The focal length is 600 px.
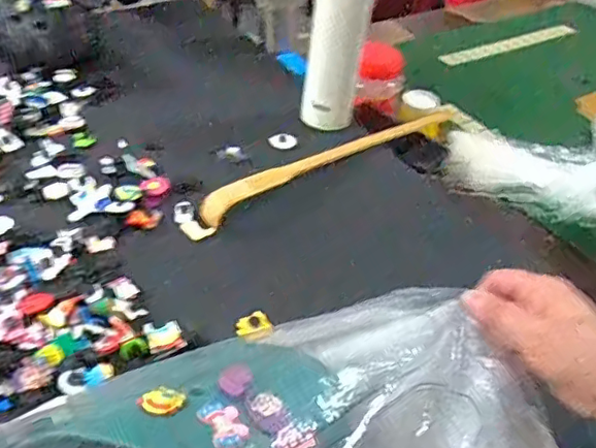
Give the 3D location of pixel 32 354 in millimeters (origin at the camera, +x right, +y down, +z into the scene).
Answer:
(-204, 100, 464)

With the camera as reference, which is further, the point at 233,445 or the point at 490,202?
the point at 490,202

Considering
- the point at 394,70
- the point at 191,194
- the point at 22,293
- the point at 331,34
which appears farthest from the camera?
the point at 394,70

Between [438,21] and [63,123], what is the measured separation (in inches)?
58.84

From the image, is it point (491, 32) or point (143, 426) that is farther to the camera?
point (491, 32)

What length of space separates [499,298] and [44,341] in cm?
34.8

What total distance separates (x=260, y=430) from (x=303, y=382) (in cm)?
4.6

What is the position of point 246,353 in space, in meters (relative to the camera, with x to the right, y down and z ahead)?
(-0.032, 0.082, 0.384)

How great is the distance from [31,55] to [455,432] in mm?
742

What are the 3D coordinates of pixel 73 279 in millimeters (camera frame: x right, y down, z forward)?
(-201, 49, 541)

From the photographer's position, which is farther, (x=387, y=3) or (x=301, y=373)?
(x=387, y=3)

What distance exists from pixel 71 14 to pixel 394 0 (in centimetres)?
150.4

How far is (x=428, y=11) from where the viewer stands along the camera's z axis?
1952 mm

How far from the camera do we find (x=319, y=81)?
760mm

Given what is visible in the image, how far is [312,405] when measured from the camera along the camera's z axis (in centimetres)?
35.6

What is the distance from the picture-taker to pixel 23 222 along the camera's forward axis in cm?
59.2

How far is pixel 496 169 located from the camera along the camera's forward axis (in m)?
0.928

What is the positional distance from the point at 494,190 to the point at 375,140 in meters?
0.256

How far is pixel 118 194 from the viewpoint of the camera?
635 mm

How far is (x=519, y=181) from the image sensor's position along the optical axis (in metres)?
0.899

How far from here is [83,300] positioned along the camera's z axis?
20.01 inches

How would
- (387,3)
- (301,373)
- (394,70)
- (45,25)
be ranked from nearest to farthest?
(301,373)
(45,25)
(394,70)
(387,3)

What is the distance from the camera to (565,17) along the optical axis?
5.057ft
